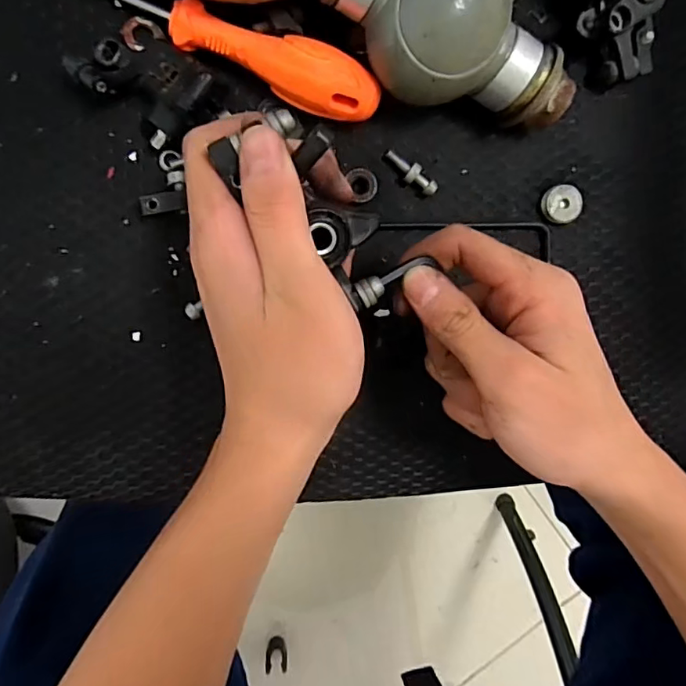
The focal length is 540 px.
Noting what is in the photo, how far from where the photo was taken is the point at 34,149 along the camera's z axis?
0.256m

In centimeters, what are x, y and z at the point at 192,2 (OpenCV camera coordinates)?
(-7.1, -16.1, 23.8)

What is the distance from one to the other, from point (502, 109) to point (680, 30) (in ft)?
0.399

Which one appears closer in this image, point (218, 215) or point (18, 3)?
point (218, 215)

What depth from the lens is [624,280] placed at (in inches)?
12.10

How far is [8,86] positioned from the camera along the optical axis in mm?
248

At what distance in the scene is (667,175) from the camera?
30.0cm

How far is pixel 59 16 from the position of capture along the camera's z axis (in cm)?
24.3

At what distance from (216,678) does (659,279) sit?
303mm

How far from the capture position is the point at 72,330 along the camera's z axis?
0.274 meters

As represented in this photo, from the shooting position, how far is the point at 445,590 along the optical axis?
2.898ft

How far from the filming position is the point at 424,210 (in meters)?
0.291

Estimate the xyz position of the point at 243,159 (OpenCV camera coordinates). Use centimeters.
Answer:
(-3.5, -6.6, 18.4)

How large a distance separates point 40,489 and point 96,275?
123mm

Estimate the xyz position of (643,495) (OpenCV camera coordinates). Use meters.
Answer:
(0.116, 0.057, 0.212)

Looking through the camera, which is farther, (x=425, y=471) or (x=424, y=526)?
(x=424, y=526)

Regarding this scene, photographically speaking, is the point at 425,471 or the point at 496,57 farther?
the point at 425,471

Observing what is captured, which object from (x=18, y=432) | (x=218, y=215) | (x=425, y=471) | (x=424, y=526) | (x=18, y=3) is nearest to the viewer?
(x=218, y=215)

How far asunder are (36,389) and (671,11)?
1.301 feet

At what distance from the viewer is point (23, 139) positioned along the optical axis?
0.254 metres

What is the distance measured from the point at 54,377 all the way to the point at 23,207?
0.087 meters

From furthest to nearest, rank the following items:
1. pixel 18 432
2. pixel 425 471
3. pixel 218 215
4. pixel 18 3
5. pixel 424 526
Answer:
pixel 424 526 → pixel 425 471 → pixel 18 432 → pixel 18 3 → pixel 218 215

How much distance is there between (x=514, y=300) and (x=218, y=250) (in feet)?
0.380
